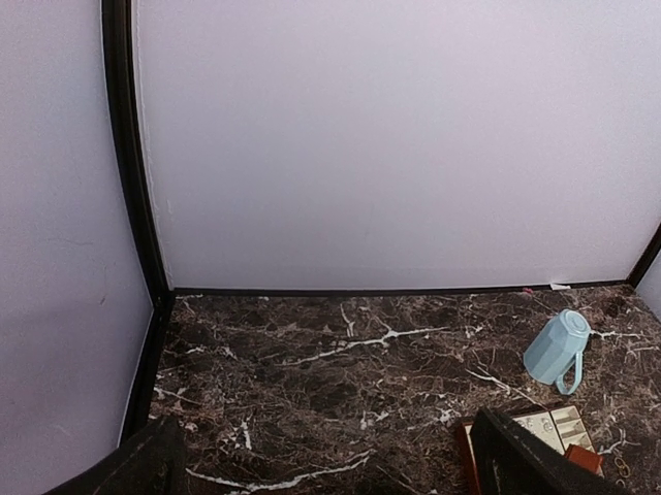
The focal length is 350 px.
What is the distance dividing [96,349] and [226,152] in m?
0.314

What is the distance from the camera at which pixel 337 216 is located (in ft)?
1.796

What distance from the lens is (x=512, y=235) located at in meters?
0.608

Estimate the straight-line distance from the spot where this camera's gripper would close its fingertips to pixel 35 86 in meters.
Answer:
0.347

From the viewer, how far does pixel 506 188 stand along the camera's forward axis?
0.544 m

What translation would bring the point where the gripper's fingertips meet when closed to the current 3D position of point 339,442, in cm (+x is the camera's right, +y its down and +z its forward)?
(1.9, 18.5, 30.0)

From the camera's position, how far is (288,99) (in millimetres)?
435

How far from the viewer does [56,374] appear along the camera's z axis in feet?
0.880

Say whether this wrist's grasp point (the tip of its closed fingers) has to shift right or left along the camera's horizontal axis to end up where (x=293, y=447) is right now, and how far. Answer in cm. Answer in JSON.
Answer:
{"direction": "left", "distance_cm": 3.6}

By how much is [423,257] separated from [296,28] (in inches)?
16.88

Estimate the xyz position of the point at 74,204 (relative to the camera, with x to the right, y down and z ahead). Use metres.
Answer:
(-0.270, -0.049, 0.321)

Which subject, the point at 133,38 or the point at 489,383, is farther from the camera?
the point at 489,383

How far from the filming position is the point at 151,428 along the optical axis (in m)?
0.078

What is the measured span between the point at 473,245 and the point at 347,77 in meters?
0.378

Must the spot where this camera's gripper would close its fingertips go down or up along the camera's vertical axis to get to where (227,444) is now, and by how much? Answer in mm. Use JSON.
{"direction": "down", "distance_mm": 183}

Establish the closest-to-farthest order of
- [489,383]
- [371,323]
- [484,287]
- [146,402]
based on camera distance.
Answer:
[146,402]
[489,383]
[371,323]
[484,287]

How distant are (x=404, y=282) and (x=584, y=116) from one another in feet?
1.496

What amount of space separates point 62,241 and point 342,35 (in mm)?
403

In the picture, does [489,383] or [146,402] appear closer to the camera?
[146,402]

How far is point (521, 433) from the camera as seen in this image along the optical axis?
0.071 metres

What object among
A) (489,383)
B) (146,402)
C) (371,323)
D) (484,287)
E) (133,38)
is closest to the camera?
(133,38)

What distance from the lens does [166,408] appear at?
1.307 ft

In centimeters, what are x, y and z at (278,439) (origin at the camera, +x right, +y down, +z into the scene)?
(-5.3, 23.3, 38.9)

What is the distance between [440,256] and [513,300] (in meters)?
0.191

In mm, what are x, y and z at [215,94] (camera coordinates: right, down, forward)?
(-139, -202, 419)

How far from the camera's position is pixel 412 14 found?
1.234ft

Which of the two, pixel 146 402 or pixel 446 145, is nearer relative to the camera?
pixel 146 402
